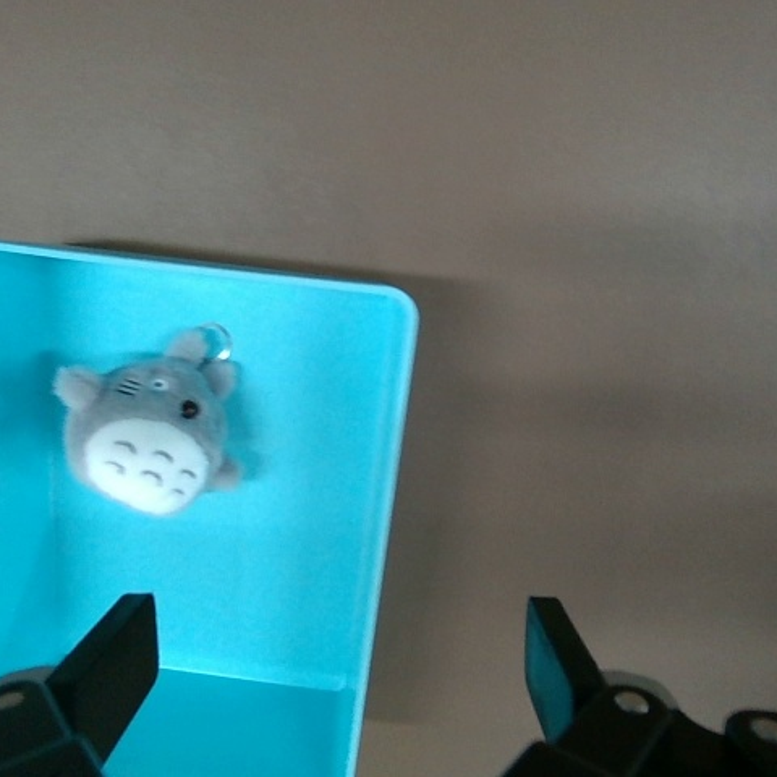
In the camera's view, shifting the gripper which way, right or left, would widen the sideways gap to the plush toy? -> Right
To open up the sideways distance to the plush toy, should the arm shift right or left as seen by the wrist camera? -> Right
